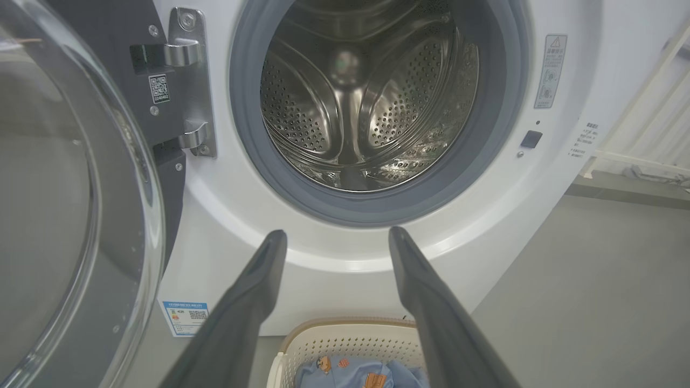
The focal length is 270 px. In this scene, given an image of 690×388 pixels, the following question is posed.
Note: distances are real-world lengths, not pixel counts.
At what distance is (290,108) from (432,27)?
0.320m

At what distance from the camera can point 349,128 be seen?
62.3 centimetres

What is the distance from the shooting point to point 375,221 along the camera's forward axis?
373mm

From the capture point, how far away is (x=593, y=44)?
25.4cm

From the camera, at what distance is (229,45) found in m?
0.228

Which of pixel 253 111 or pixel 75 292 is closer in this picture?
pixel 75 292

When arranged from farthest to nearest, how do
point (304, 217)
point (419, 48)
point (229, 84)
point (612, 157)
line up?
point (612, 157), point (419, 48), point (304, 217), point (229, 84)

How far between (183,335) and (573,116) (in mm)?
654

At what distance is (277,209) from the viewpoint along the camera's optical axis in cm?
33.6

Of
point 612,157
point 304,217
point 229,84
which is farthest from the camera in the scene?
point 612,157

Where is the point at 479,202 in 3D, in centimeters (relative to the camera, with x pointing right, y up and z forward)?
(19.4, -2.3, 37.7)

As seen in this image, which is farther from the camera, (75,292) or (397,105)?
(397,105)

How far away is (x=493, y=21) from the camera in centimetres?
24.6

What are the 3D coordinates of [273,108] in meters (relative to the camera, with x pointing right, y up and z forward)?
(-0.148, 0.166, 0.566)

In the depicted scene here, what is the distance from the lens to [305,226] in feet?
1.180

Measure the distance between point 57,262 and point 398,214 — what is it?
331mm

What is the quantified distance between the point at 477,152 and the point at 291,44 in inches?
15.32

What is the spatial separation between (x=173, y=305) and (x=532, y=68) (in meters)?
0.562

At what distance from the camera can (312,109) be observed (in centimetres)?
58.6

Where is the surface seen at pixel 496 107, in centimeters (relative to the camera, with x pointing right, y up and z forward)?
(17.6, 9.1, 30.3)

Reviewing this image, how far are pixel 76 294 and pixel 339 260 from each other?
0.961ft

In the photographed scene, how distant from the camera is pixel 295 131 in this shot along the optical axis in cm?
60.6
